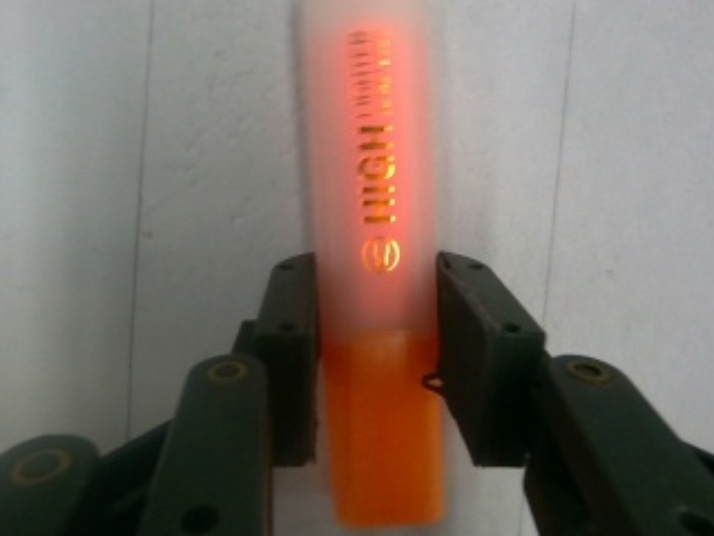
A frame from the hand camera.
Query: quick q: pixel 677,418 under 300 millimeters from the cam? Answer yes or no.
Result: yes
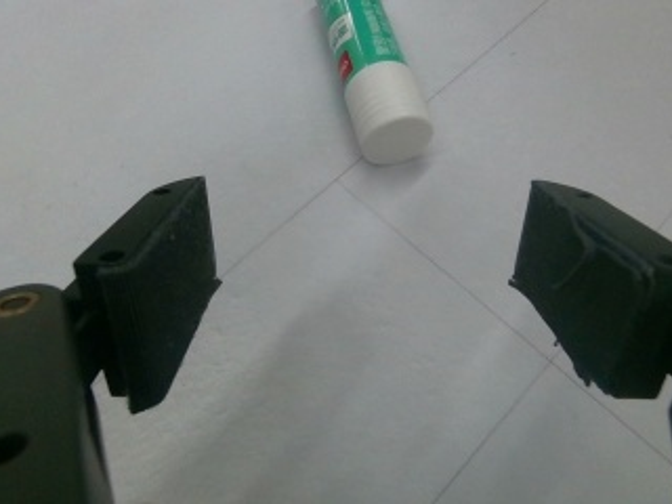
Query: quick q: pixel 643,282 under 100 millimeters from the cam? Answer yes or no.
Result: yes
